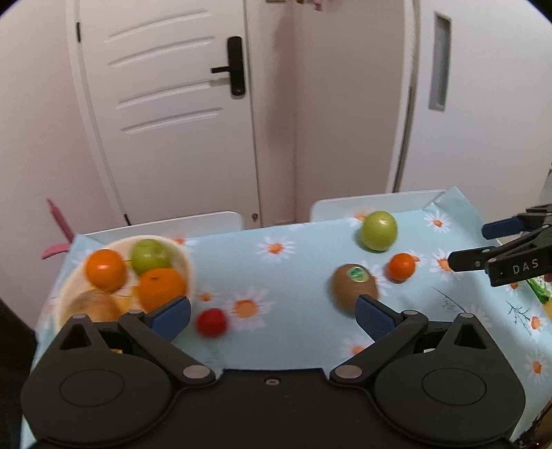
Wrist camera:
**Question:** For this image, is the camera closer to the small red fruit located at 211,322 or not, when compared with the surface at 154,90?
**Answer:** yes

**Question:** For this image, is the camera closer to the cream bowl located at 189,266 or not, when compared with the surface at 160,171?
**Answer:** yes

**Question:** For this image, is the camera closer to the green apple located at 378,230 or not, when compared with the surface at 361,331?
**Answer:** no

**Question:** For this image, is the camera closer to the small orange located at 401,267 or not, when compared with the surface at 300,213?
**Answer:** yes

**Question:** For this image, is the camera closer to the surface at 337,180 or not, when compared with the sticker located at 357,273?
**Answer:** no

**Question:** Estimate depth: the surface at 169,155.
**Answer:** 1.12 metres

